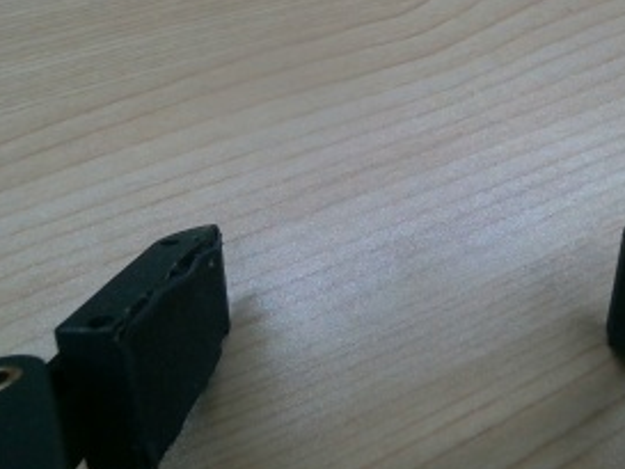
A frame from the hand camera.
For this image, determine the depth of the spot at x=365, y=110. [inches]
5.1 inches
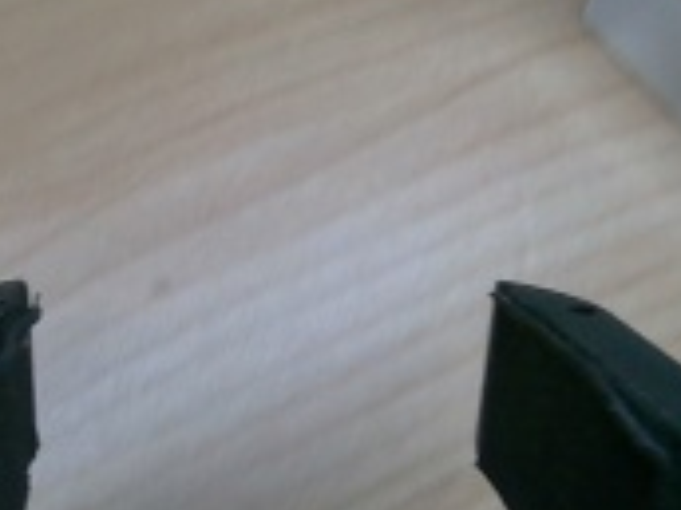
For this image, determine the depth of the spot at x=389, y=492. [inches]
5.2 inches
